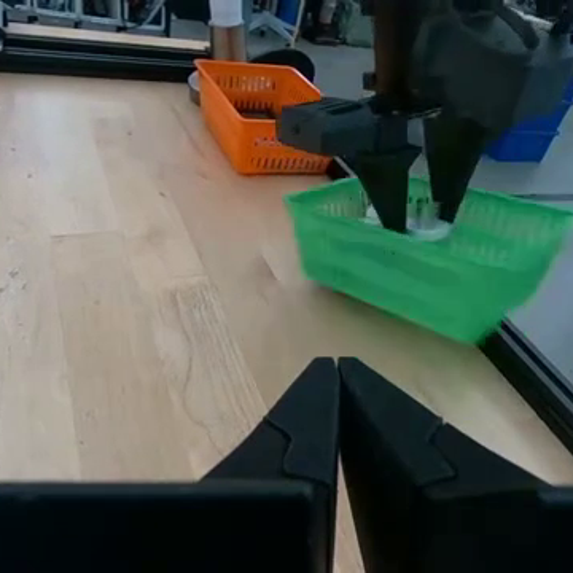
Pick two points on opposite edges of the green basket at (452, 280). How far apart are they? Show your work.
True span ≈ 15.1 cm
Opposite edges: (294, 222), (538, 281)
Apparent span = √((538 - 294)² + (281 - 222)²) = 251 px
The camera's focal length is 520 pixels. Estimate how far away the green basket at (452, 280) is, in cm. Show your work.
Depth = focal length · true span / apparent span = 520 · 15.1 / 251 = 31.3 cm
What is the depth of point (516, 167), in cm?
296.0
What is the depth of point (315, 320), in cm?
33.4
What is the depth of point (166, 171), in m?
0.448
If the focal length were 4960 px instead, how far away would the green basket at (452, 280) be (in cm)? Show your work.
Depth = focal length · true span / apparent span = 4960 · 15.1 / 251 = 298.4 cm
